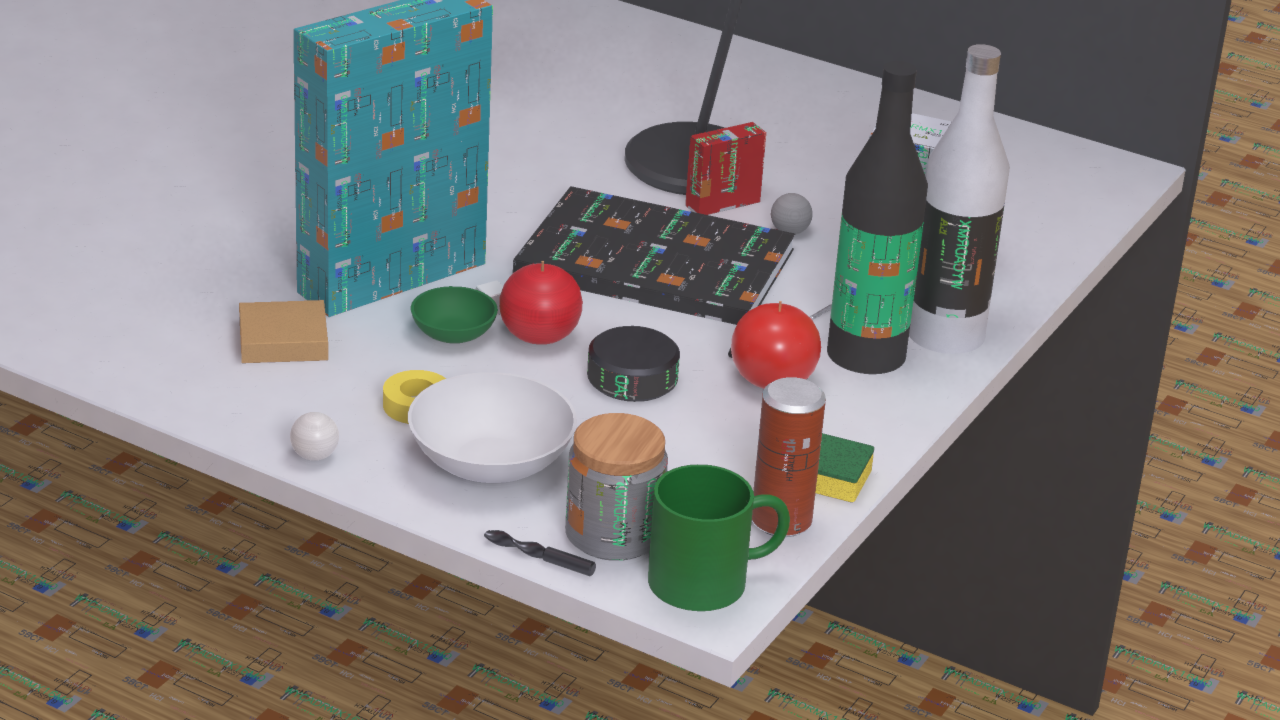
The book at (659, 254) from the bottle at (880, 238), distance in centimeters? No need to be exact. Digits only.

29

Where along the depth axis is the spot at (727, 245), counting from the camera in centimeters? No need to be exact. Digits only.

269

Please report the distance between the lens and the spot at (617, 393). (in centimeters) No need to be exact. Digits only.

246

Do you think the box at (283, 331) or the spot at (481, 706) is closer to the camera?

box at (283, 331)

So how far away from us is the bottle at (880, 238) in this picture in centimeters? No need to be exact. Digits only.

246

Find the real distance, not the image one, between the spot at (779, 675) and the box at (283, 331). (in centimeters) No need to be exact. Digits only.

109

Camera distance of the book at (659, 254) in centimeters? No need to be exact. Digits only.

267

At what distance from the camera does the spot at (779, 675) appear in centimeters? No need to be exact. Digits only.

336

